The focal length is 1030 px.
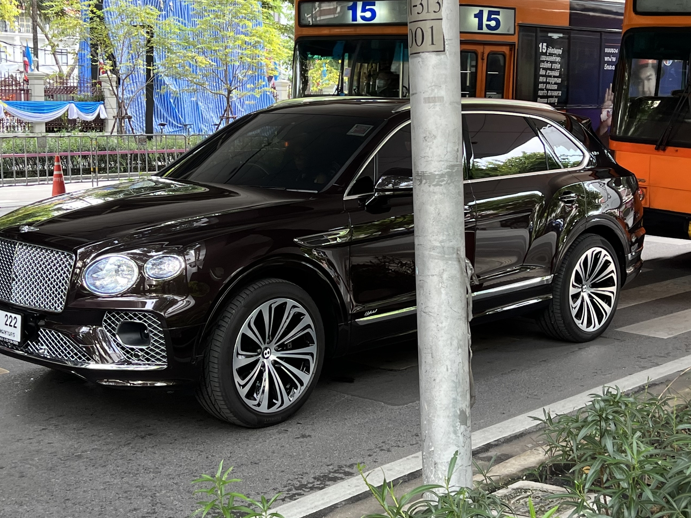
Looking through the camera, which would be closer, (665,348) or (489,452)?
(489,452)

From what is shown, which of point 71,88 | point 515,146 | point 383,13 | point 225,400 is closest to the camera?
point 225,400

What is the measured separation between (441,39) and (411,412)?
3.07 metres

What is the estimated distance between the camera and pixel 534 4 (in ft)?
46.1

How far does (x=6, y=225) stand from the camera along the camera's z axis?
5.96 m

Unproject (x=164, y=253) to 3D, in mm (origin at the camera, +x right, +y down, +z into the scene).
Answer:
(-938, -32, 5350)

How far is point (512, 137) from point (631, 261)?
1.62 meters

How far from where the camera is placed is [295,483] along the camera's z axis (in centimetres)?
491

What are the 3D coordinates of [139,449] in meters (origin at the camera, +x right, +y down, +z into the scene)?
(-1.07, 0.99, 5.38)

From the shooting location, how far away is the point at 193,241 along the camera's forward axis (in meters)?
5.41

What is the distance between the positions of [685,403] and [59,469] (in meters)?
3.05

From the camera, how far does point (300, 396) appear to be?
19.3 ft

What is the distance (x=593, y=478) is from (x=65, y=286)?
9.89ft

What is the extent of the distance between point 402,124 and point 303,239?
1213 millimetres

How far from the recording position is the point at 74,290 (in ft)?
17.6

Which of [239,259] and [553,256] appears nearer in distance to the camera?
[239,259]

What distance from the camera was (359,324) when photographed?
6.12m

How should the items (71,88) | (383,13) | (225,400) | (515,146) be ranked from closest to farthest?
(225,400) < (515,146) < (383,13) < (71,88)

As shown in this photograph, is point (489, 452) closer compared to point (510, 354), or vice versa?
point (489, 452)

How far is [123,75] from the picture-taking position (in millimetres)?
36220

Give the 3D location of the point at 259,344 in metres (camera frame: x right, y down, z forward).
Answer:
(-0.47, 0.46, 5.63)

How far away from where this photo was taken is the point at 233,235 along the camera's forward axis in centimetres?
553

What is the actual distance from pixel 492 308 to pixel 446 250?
350 centimetres
